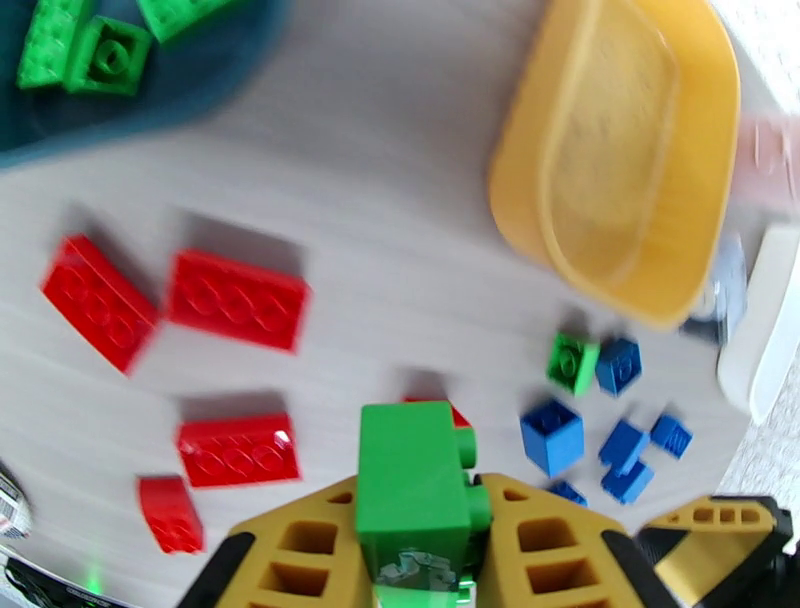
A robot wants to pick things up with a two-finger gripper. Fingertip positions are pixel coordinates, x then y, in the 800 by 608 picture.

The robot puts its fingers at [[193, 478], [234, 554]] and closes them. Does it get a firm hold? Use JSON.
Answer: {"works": false, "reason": "slips"}

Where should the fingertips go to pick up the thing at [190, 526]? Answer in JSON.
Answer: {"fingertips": [[137, 514], [211, 510]]}

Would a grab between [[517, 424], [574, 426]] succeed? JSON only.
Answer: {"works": true}

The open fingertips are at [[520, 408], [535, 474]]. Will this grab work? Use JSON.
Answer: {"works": true}

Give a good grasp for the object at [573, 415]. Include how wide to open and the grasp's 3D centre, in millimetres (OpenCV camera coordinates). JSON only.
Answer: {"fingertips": [[520, 398], [535, 481]], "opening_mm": 84, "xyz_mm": [81, 103, 273]}

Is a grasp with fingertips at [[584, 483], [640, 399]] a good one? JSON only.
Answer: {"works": true}

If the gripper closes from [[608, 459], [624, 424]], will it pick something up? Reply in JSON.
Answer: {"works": false, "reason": "too_narrow"}

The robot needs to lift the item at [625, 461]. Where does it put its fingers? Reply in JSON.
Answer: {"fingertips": [[604, 468], [628, 414]]}

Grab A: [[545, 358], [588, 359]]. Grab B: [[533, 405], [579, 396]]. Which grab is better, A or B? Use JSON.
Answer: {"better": "A", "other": "slips"}

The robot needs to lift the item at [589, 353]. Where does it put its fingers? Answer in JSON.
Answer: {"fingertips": [[536, 377], [592, 342]]}

